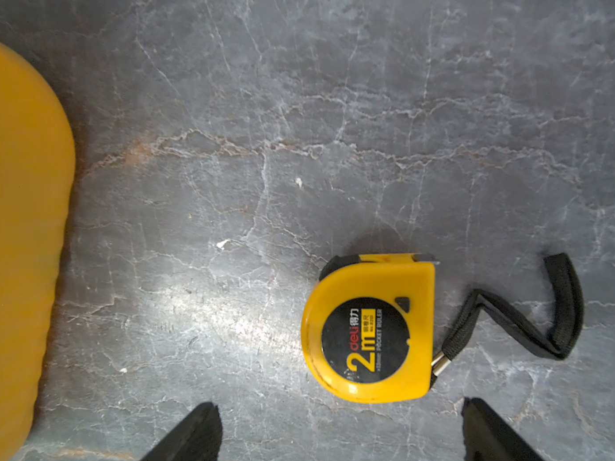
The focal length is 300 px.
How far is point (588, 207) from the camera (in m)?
0.126
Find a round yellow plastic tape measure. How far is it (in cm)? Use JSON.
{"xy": [366, 332], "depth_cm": 11.9}
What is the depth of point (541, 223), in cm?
12.9
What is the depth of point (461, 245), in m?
0.134
